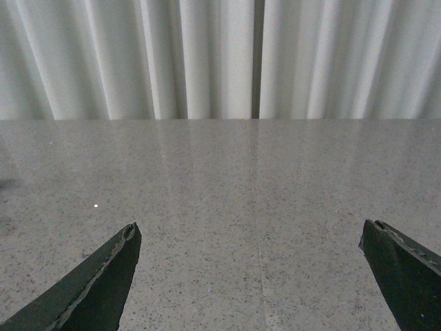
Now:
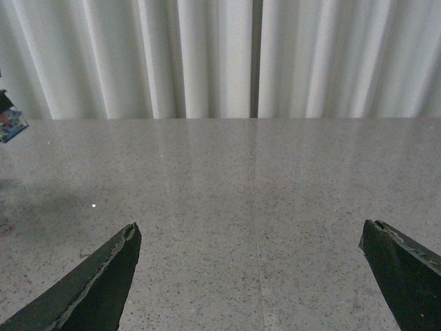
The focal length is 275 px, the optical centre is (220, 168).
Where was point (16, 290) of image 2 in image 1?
[19, 289]
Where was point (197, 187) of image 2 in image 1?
[199, 188]
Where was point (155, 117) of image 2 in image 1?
[157, 118]
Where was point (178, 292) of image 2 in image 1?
[180, 292]
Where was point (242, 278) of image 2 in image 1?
[244, 279]
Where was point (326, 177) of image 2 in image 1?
[328, 178]
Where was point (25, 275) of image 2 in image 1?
[28, 275]
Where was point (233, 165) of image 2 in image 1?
[234, 166]
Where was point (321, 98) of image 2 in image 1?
[322, 99]
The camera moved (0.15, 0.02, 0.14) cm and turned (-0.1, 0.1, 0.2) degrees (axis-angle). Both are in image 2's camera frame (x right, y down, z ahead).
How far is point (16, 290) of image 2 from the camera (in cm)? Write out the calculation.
Same point in image 1: (19, 289)
Lens distortion: small
With the camera's turn undone = (19, 289) rotated by (0.1, -0.1, -0.2) degrees = (19, 289)
Parallax in x = 19 - 16 = 3 px, too small to triangulate
Depth by eye ≈ 26.4 cm
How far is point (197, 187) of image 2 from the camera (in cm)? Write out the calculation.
Same point in image 1: (199, 188)
Lens distortion: small
With the camera's turn undone = (199, 188) rotated by (0.1, -0.1, -0.2) degrees = (199, 188)
Parallax in x = 199 - 197 = 2 px, too small to triangulate
Depth by eye ≈ 41.3 cm
